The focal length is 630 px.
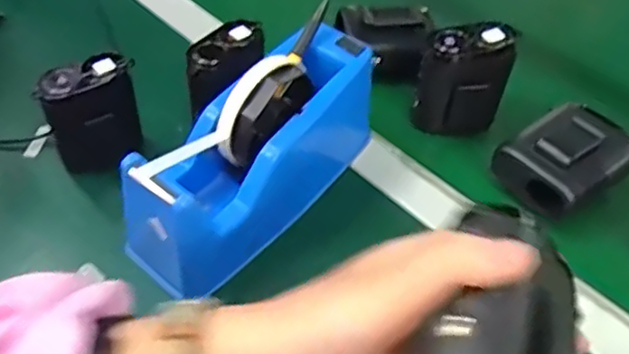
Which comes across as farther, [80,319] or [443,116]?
[443,116]

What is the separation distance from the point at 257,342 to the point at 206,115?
202 mm

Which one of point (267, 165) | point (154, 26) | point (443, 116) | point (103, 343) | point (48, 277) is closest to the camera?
point (103, 343)

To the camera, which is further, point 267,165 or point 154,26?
point 154,26

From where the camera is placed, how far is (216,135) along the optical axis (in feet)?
1.312

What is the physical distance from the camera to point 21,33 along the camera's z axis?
595mm

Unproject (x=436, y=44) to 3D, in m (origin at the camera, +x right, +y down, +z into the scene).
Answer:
(0.092, -0.101, 0.488)

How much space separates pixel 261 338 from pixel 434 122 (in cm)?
31.7

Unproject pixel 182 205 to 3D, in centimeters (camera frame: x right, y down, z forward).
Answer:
(-7.5, 1.6, 35.2)

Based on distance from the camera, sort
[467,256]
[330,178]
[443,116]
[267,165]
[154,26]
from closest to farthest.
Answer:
1. [467,256]
2. [267,165]
3. [330,178]
4. [443,116]
5. [154,26]

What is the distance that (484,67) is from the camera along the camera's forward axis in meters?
0.499

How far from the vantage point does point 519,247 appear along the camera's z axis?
24.7 centimetres

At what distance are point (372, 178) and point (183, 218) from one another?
192 millimetres

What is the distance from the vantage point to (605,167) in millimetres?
473

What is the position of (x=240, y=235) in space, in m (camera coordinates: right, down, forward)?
(-0.048, 0.038, 0.410)

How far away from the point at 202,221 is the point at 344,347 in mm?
141

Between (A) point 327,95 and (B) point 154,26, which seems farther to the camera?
(B) point 154,26

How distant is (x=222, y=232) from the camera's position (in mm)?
394

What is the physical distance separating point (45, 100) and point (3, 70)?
0.649ft

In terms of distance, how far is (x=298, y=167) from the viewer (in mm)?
433

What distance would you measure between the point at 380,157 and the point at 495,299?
10.70 inches

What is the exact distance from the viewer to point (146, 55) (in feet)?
2.199

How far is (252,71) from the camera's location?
0.401 metres
